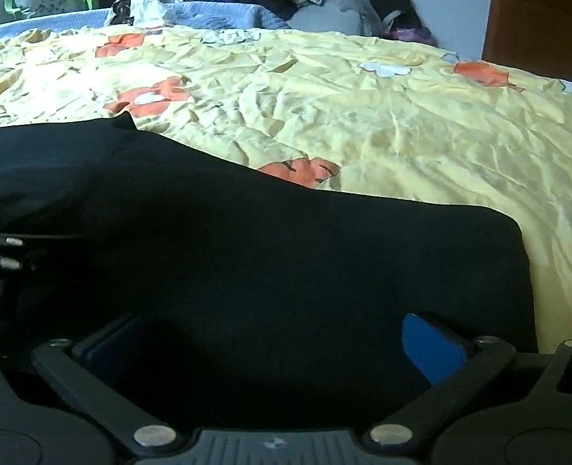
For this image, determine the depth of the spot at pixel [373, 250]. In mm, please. 171mm
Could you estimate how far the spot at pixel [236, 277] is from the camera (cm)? 16.8cm
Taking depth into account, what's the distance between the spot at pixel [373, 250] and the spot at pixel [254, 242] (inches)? 2.1in
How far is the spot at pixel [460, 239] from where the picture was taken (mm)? 165mm
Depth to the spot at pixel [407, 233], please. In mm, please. 172mm
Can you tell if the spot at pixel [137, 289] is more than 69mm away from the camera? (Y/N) Y
